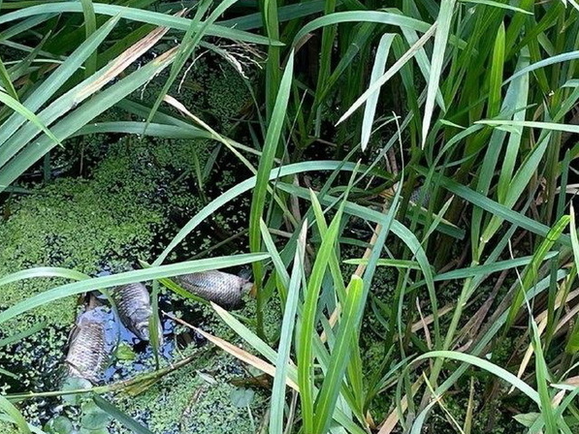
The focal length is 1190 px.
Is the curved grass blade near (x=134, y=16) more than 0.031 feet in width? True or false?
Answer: True
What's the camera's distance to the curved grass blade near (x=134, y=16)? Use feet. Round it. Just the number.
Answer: 8
